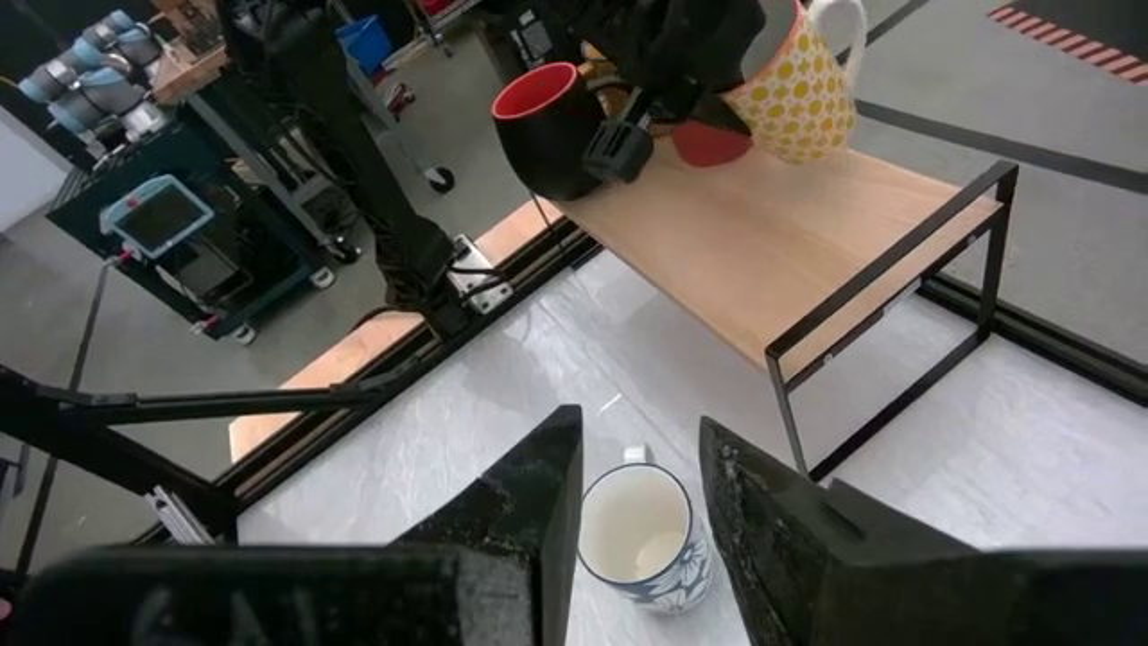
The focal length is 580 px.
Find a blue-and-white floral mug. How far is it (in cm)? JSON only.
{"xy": [643, 546], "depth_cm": 38.0}
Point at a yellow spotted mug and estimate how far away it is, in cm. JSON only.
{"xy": [791, 101], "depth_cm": 41.0}
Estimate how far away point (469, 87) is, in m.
3.568
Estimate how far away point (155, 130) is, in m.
2.168
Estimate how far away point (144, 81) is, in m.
2.356
